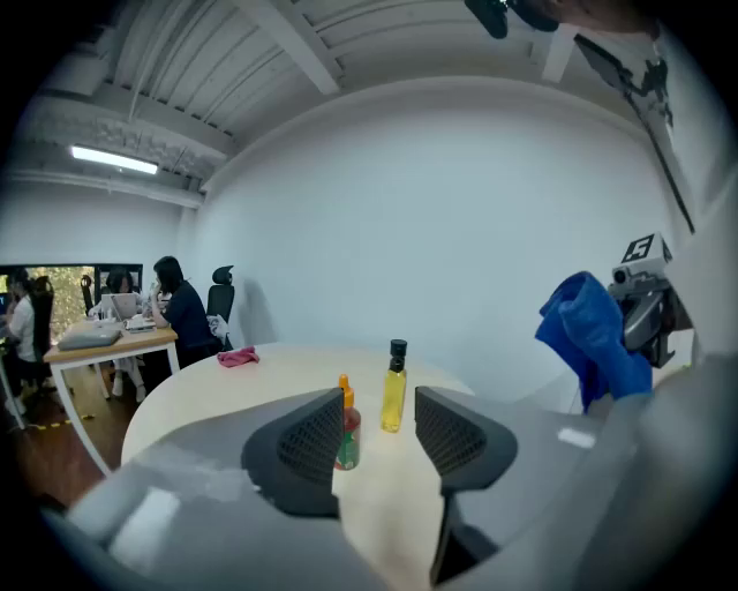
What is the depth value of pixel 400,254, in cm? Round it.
roughly 93 cm
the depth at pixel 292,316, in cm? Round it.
roughly 123 cm
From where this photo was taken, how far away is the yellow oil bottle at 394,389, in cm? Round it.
roughly 33 cm
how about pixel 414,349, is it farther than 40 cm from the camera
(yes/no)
yes
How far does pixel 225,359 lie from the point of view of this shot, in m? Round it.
roughly 0.50 m
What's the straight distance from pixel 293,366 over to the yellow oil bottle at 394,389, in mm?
roughly 458 mm
